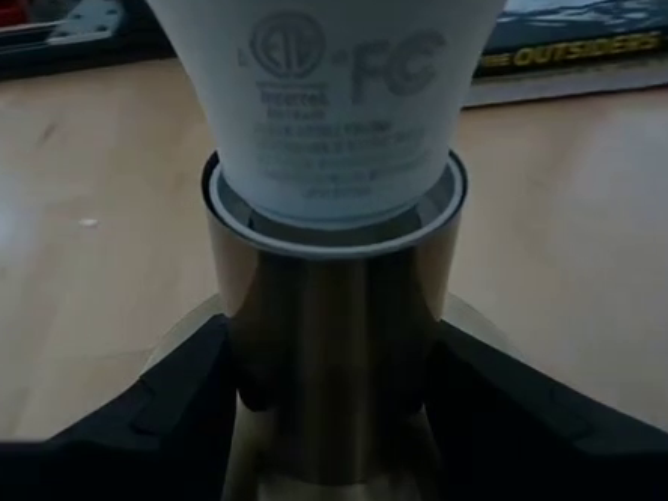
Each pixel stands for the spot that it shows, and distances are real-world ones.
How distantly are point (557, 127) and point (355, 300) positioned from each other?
0.221 m

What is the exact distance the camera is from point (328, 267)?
0.066 metres

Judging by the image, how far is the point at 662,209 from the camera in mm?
197

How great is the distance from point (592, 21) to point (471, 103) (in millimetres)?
78

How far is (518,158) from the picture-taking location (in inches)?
9.10

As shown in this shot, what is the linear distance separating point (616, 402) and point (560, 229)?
0.074 metres

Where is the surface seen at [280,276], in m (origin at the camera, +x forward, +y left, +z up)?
(0.068, 0.008, -0.004)

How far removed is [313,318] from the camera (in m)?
0.072

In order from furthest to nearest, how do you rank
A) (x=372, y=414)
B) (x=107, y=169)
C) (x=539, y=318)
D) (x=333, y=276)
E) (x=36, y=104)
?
(x=36, y=104)
(x=107, y=169)
(x=539, y=318)
(x=372, y=414)
(x=333, y=276)

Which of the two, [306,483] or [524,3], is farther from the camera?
[524,3]

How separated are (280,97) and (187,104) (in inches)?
9.82

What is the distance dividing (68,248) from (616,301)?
0.647 feet

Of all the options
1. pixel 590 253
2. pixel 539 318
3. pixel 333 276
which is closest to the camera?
pixel 333 276

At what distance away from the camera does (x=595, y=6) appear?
294 mm

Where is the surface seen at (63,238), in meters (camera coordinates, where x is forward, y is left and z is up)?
(0.191, 0.112, 0.005)

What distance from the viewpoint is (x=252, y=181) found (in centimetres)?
6.6

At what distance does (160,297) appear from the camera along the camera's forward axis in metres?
0.164

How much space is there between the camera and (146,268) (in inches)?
6.92

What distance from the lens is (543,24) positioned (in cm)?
27.9

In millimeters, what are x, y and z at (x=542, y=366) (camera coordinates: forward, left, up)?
(144, -58, -33)

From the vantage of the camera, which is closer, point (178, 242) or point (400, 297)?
point (400, 297)

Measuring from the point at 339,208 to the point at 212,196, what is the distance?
0.070 feet

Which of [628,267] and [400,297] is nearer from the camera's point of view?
[400,297]
